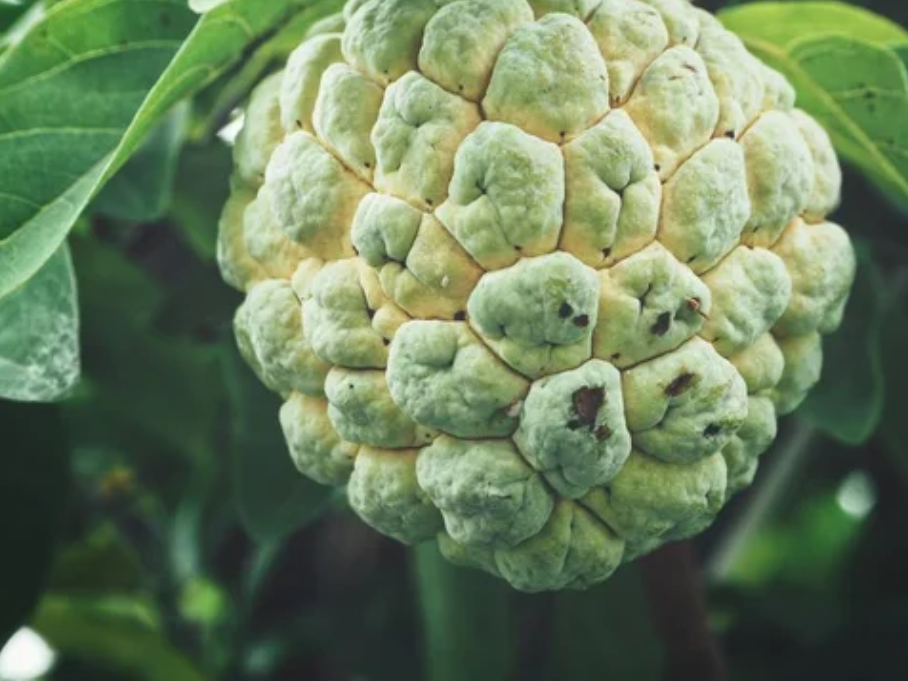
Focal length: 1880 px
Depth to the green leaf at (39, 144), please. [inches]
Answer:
About 10.8 in.
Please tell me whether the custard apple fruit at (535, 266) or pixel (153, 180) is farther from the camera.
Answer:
Pixel (153, 180).
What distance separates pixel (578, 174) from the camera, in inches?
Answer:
About 9.6 in.
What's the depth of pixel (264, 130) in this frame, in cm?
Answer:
About 27.1 cm.
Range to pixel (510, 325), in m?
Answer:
About 0.240 m.
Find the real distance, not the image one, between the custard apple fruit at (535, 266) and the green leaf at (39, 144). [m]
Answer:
About 0.080 m.
